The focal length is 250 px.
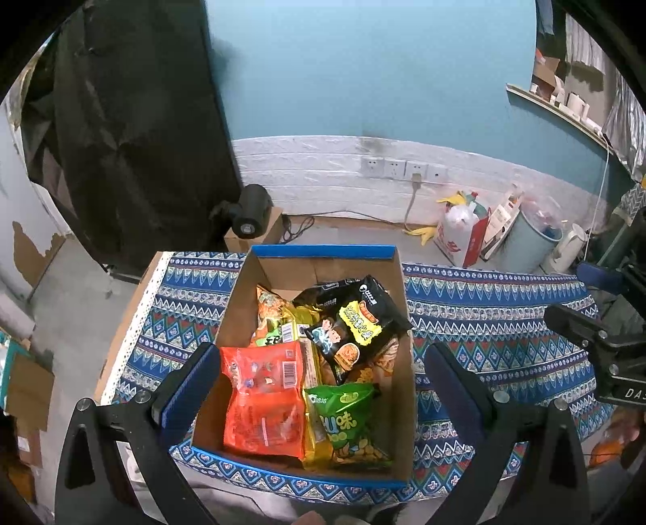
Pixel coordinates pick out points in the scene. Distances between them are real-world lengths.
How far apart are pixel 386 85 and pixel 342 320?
754 mm

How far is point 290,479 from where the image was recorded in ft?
0.789

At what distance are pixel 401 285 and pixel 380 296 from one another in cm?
3.5

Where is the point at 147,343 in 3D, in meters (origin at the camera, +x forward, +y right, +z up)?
(0.386, -0.342, -0.141)

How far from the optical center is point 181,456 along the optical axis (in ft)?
0.822

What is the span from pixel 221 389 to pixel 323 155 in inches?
32.97

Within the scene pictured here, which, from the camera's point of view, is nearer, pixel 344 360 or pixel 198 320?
pixel 344 360

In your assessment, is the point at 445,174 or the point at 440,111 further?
the point at 445,174

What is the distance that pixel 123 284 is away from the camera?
94.3 cm

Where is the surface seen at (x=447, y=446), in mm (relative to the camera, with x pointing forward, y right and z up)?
(250, 179, -247)

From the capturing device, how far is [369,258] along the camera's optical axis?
360 millimetres

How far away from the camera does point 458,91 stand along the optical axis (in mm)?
558

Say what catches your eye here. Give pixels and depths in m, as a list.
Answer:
- white-red bag (464, 238): 0.767 m
- green pack (349, 420): 0.230 m
- blue cardboard box (323, 251): 0.365 m
- black pack (355, 323): 0.269 m
- small box (272, 231): 0.960 m
- orange pack (265, 404): 0.246 m

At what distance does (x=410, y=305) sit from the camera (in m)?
0.394

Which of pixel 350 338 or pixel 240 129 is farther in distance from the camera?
pixel 240 129

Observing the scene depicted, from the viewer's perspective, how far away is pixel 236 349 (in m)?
0.273

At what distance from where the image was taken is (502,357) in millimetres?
341

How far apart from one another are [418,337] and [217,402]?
30.3cm
